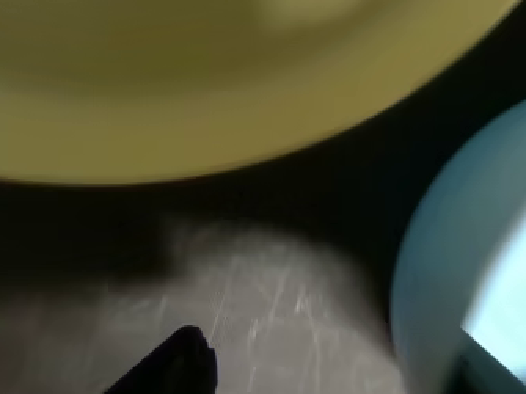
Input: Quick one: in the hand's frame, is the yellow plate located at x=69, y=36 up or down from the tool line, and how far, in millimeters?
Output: up by 54
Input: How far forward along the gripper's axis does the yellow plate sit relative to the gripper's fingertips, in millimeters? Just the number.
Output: 24
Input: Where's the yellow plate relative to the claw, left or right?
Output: left
